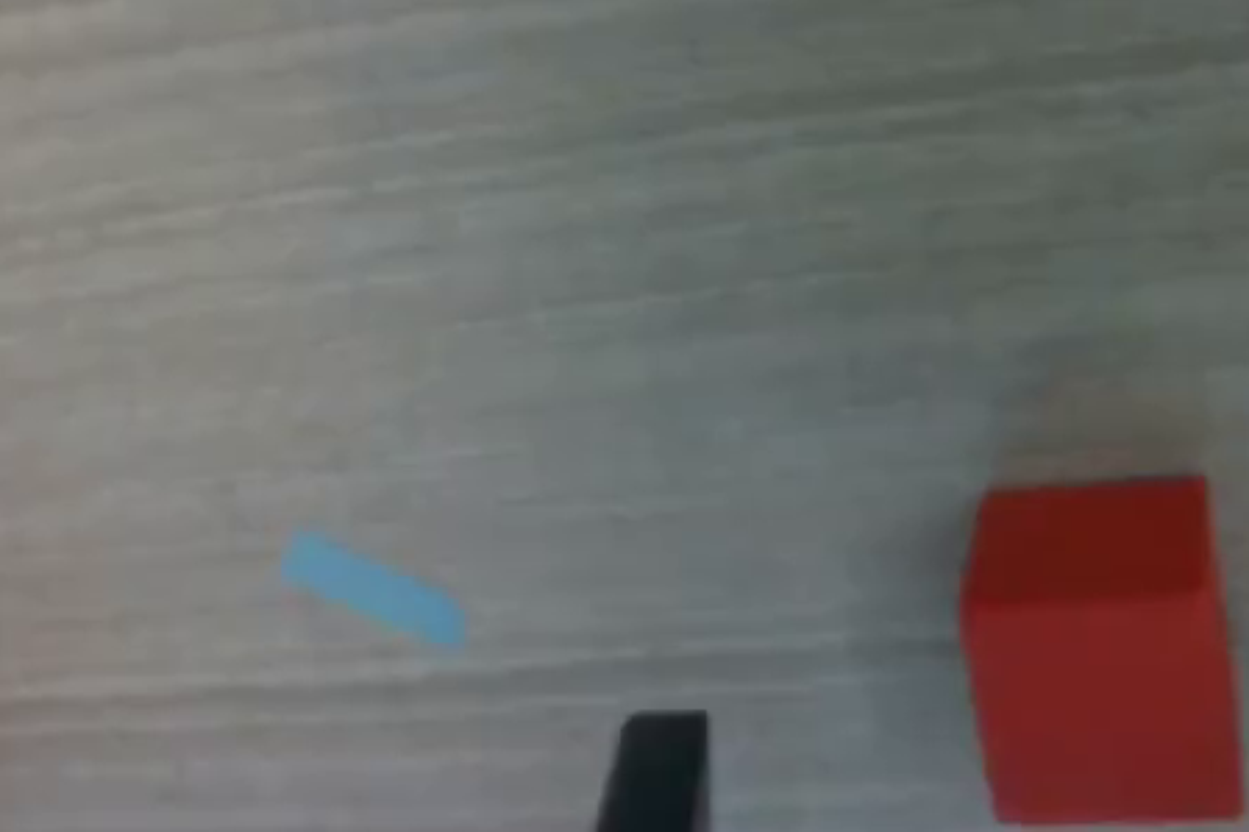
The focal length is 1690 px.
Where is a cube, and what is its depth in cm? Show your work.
Position in the image: (1094, 616)
Edges: (968, 665), (1229, 646)
Size in pixels = √((1229 - 968)² + (665 - 646)²) = 262 px
True size ≈ 2.5 cm
Depth = focal length · true size / size in pixels = 1690 · 2.5 / 262 = 16.1 cm
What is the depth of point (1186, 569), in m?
0.168
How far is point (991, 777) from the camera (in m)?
0.173
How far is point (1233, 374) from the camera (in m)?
0.184
